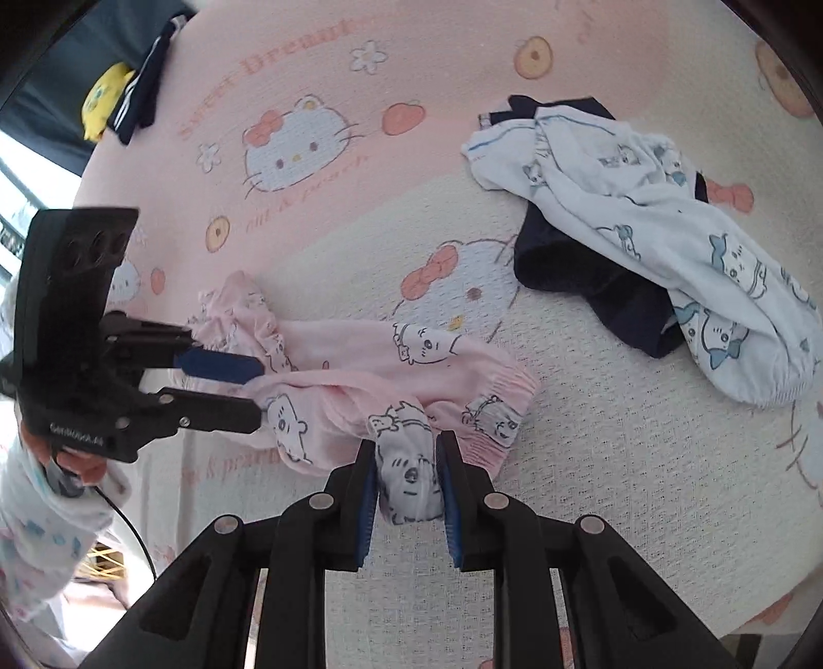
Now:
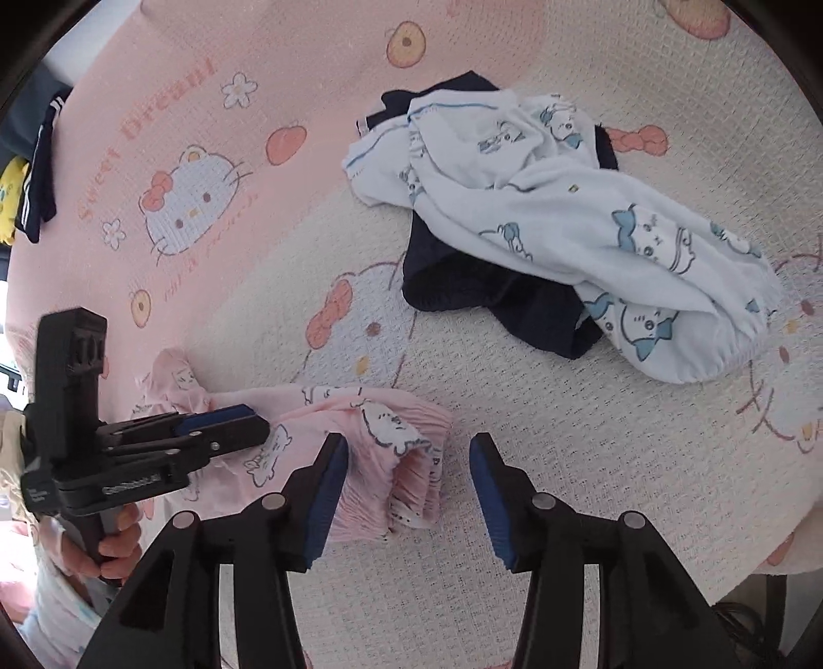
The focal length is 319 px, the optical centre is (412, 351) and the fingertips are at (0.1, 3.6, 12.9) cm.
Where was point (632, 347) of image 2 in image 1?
[707, 354]
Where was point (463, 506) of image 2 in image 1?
[528, 474]
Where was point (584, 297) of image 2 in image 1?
[675, 302]
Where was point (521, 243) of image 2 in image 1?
[632, 243]
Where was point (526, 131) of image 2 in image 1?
[642, 159]
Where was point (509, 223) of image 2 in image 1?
[624, 225]
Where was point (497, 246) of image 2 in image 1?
[610, 242]
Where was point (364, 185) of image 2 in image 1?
[485, 169]
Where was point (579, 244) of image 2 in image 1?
[680, 255]
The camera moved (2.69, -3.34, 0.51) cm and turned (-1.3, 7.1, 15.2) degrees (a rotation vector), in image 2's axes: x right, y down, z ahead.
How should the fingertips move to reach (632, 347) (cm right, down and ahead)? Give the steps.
Same point in image 1: (707, 354)
Lens distortion: too large to triangulate
Depth by eye ≈ 11.4 cm
Right of the camera ≈ 9.5 cm
Down from the camera ≈ -0.2 cm
Offset = (right, down, depth) - fingertips = (9.5, -0.2, 11.4) - (0.1, 3.6, 12.9) = (9.4, -3.8, -1.5) cm
Between the fingers? no
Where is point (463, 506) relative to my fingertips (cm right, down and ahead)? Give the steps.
Same point in image 1: (528, 474)
Lens distortion: too large to triangulate
Depth by eye ≈ 14.1 cm
Right of the camera ≈ 2.5 cm
Down from the camera ≈ 7.5 cm
Offset = (right, down, depth) - fingertips = (2.5, 7.5, 14.1) - (0.1, 3.6, 12.9) = (2.4, 3.9, 1.2) cm
Between the fingers? no
